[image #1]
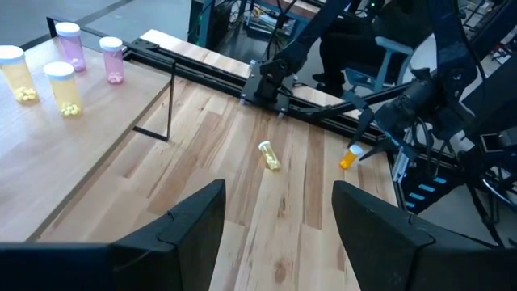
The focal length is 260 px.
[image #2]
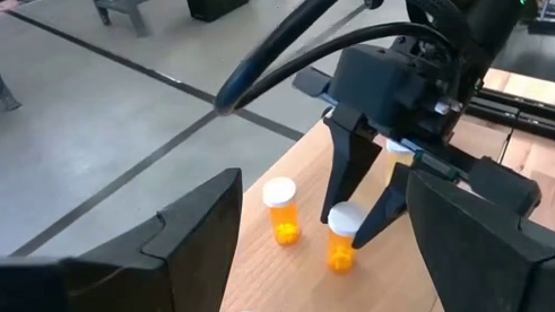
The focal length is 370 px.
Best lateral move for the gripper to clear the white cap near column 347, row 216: left.
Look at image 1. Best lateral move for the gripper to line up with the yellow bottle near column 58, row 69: left.
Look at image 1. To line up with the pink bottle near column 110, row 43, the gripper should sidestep left.
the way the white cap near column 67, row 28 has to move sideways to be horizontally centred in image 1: right.
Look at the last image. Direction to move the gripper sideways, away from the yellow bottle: right.
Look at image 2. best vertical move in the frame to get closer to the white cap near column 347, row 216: down
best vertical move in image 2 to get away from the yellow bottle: up
